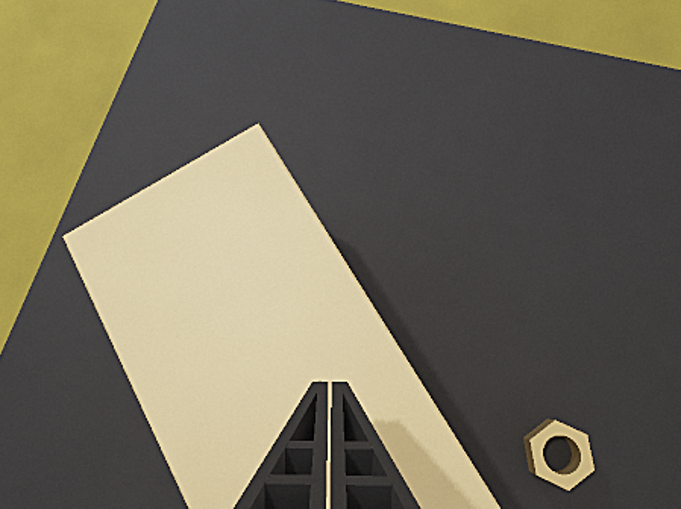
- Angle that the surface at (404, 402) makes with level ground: 0°
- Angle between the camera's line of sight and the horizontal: 76°
